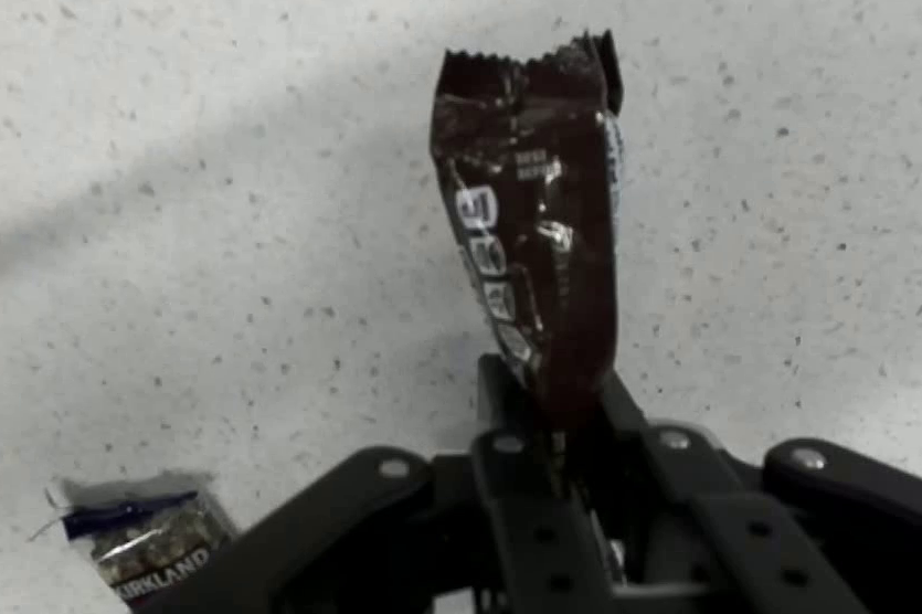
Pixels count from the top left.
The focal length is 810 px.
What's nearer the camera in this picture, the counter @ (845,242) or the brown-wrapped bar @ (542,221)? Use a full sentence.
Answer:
Comparing the counter @ (845,242) with the brown-wrapped bar @ (542,221), the nearer to the camera is the brown-wrapped bar.
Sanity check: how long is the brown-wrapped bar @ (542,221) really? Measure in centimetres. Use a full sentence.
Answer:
Tip to tip, the brown-wrapped bar @ (542,221) measures about 5.3 cm.
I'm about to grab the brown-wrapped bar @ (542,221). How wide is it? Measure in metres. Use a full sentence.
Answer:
To fit around the brown-wrapped bar @ (542,221), the fingers should spread 0.025 m.
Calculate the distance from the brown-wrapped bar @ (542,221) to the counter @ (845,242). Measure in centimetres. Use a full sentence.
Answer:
The counter @ (845,242) lies at a distance from the brown-wrapped bar @ (542,221) of about 10.3 cm.
